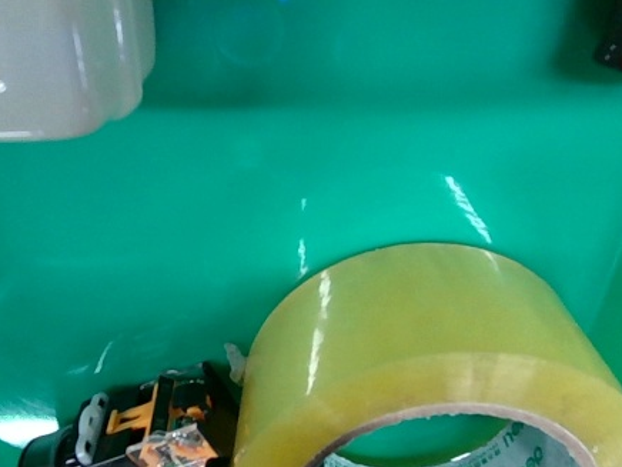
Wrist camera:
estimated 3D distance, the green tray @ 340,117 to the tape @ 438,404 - 3 inches
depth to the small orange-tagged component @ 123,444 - 6 inches
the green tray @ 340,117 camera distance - 5 inches
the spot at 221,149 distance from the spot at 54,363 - 4 inches
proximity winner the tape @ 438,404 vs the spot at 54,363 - The tape @ 438,404
